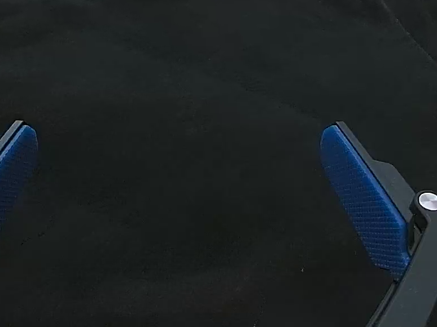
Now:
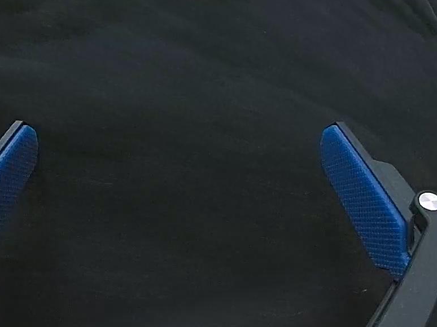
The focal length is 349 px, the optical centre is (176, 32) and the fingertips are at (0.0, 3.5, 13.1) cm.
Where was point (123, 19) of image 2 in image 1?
[77, 26]
